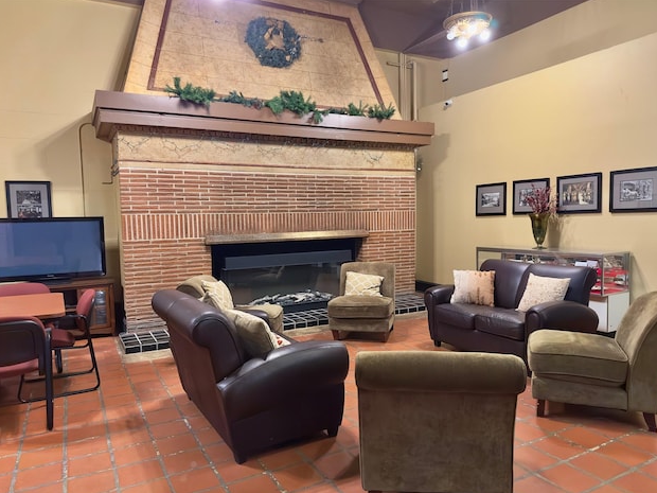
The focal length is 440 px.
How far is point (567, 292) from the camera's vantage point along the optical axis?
3927mm

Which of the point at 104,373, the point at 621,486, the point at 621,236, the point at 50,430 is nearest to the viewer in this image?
the point at 621,486

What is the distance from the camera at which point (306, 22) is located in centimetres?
614

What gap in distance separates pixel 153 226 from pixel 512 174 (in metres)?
4.69

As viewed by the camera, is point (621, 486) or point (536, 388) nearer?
point (621, 486)

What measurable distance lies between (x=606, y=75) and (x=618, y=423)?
3.85 meters

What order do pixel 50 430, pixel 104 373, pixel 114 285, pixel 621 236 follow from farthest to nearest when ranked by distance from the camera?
1. pixel 114 285
2. pixel 621 236
3. pixel 104 373
4. pixel 50 430

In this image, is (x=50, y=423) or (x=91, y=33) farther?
(x=91, y=33)

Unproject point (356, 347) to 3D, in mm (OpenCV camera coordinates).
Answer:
(296, 1061, 4666)

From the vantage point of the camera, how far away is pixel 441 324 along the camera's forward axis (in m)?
4.46

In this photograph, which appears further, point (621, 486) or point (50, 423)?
point (50, 423)

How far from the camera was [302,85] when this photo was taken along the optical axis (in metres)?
5.93

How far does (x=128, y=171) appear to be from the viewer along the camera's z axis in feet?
16.0

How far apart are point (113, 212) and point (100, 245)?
69cm

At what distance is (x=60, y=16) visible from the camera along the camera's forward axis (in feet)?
17.4

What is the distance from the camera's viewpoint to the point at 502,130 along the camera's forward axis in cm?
614

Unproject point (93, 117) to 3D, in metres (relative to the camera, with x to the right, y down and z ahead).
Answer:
(-2.71, -1.49, 5.12)

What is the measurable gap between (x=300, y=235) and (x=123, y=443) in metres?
3.47

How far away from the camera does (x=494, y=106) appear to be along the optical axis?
6.22m

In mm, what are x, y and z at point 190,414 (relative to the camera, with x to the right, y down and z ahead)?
(-987, 1195, 3157)

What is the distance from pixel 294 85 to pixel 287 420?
4553 millimetres

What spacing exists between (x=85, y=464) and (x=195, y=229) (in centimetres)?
314

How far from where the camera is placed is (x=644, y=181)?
4625mm
